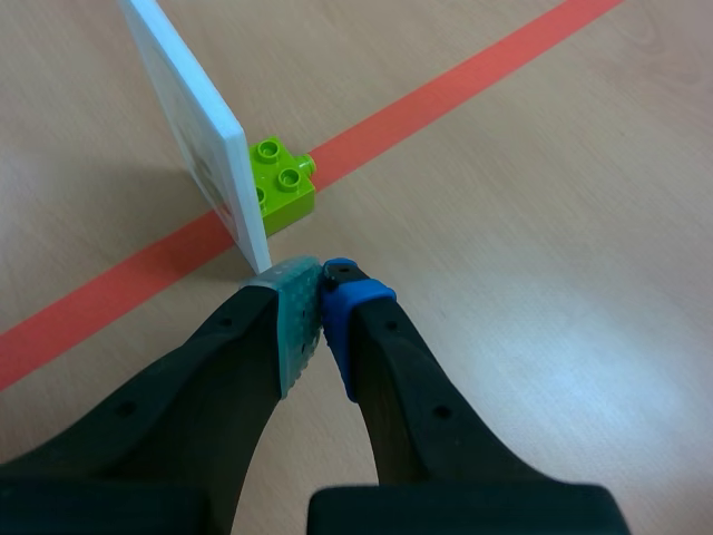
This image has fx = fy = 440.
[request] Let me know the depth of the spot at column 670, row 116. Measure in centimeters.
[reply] 24.4
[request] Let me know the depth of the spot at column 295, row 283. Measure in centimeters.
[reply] 11.3
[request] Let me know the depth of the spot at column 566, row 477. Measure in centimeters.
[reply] 17.3
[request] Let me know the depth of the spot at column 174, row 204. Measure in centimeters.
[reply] 20.0
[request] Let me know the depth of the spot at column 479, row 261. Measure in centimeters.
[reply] 20.3
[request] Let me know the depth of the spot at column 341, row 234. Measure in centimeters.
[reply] 20.3
